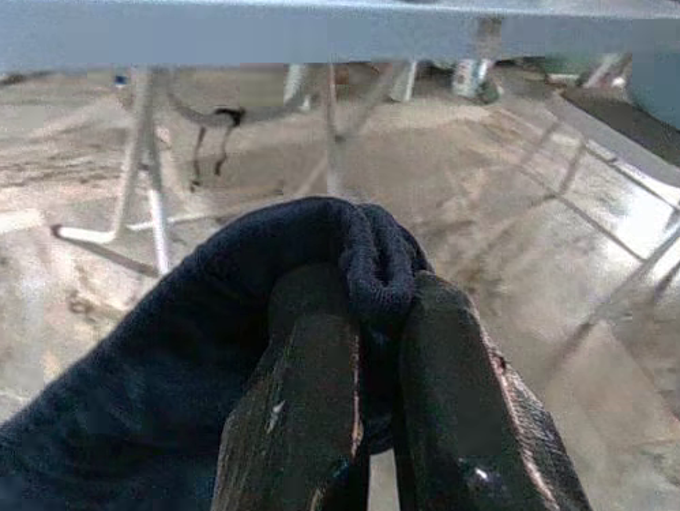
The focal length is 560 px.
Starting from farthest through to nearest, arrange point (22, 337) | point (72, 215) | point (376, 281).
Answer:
point (72, 215) > point (22, 337) > point (376, 281)

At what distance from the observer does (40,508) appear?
0.373ft

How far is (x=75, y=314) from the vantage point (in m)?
1.018

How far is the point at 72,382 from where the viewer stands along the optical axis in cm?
11.0

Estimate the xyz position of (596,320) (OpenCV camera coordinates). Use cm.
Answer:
(60.9, 15.6, 132.8)

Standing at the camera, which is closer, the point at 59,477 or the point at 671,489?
the point at 59,477

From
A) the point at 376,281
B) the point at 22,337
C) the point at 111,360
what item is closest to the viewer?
the point at 376,281

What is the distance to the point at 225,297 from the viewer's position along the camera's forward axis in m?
0.101

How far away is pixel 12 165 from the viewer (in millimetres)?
1289

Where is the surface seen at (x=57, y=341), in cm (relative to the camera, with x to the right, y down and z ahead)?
(-49.8, 15.2, 97.0)

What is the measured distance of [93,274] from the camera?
109.6 centimetres

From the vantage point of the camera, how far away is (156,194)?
84.0 centimetres

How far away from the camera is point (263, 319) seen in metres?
0.103

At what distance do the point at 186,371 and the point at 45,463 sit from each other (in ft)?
0.119

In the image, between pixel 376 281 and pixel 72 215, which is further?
pixel 72 215

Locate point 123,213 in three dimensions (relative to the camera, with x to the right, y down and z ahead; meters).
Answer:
(-0.360, -0.070, 0.918)

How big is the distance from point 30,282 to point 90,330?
170 millimetres

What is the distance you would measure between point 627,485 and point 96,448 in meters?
1.118

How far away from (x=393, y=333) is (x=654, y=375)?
138.1 centimetres

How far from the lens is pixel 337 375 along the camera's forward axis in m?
0.065

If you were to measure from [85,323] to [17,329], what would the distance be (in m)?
0.112

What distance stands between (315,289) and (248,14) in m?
0.317

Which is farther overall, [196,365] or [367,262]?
[196,365]
